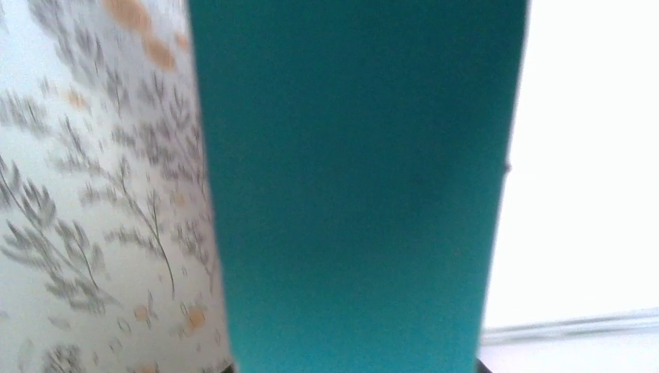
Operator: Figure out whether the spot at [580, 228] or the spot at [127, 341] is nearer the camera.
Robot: the spot at [127, 341]
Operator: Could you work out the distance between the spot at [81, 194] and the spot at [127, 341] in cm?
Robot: approximately 9.7 centimetres
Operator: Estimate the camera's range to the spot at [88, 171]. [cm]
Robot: approximately 21.9 centimetres
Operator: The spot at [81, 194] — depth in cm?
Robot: approximately 21.1 centimetres
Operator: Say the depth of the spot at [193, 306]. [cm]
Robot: approximately 24.8 centimetres
